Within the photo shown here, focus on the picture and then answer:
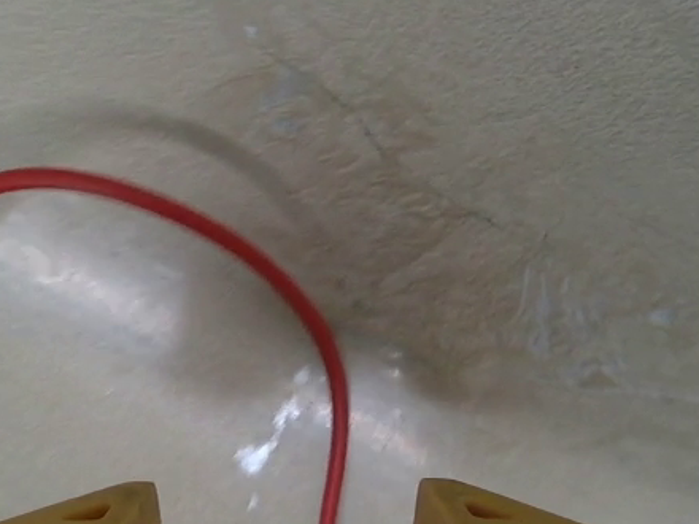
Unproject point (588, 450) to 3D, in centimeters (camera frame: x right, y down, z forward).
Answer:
(4.2, 3.3, 11.4)

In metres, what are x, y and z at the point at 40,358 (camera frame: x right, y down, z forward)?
(-0.059, 0.018, 0.114)

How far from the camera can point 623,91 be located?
9.7cm

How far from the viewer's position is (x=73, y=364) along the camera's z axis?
0.373 ft

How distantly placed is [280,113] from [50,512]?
0.219 feet

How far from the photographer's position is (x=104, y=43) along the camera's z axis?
3.84 inches

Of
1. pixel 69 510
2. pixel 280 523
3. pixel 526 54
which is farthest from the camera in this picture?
pixel 280 523

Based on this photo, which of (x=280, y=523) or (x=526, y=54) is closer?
(x=526, y=54)

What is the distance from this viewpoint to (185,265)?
107 millimetres

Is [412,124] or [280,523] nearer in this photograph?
[412,124]

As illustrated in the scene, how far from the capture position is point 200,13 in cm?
9.6

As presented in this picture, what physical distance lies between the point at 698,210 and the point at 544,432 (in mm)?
44

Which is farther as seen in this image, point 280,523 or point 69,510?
point 280,523

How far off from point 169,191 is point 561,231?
6.4 centimetres

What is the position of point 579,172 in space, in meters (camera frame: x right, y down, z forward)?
(0.035, -0.014, 0.101)

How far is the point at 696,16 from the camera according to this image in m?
0.094

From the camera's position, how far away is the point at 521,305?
4.22 inches

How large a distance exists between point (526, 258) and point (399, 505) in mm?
53

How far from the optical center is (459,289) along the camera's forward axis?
0.350 feet

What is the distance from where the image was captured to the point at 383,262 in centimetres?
10.6

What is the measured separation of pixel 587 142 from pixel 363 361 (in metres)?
0.050

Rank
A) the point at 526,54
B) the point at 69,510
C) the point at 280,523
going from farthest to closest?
the point at 280,523 → the point at 526,54 → the point at 69,510
